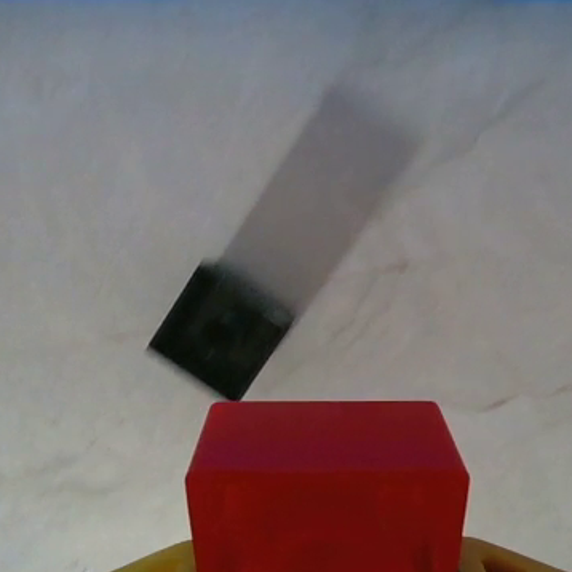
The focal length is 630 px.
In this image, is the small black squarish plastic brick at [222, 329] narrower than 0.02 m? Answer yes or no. No
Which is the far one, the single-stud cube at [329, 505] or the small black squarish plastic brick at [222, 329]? The small black squarish plastic brick
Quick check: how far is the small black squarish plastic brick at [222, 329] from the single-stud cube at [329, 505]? About 0.117 m
